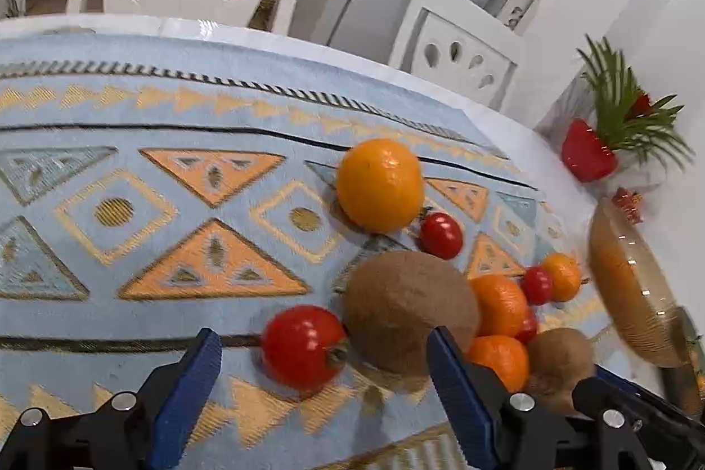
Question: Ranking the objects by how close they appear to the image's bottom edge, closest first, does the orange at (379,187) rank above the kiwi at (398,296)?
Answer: No.

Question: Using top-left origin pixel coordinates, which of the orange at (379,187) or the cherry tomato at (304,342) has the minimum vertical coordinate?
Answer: The orange.

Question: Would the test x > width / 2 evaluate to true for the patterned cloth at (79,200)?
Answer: No.

